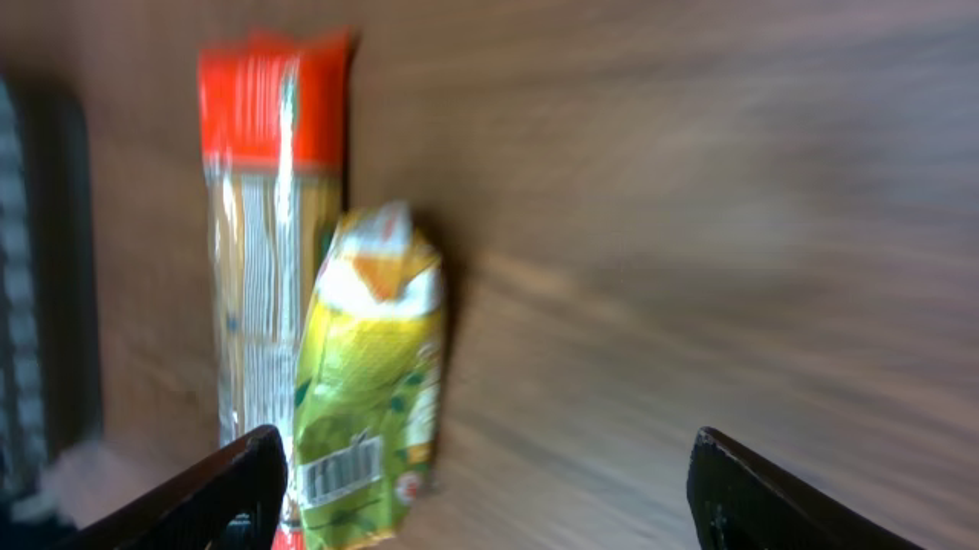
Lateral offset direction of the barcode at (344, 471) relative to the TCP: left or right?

left

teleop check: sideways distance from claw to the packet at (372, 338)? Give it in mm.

left by 42 millimetres

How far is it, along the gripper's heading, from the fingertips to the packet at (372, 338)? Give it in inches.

3.3 inches

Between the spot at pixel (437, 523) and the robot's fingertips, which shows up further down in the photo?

the spot at pixel (437, 523)

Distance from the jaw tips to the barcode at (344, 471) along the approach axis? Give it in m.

0.078 metres

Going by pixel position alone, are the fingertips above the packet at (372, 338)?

no

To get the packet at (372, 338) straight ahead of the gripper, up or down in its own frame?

down

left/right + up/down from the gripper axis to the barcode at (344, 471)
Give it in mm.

left by 58 millimetres; down by 87 millimetres

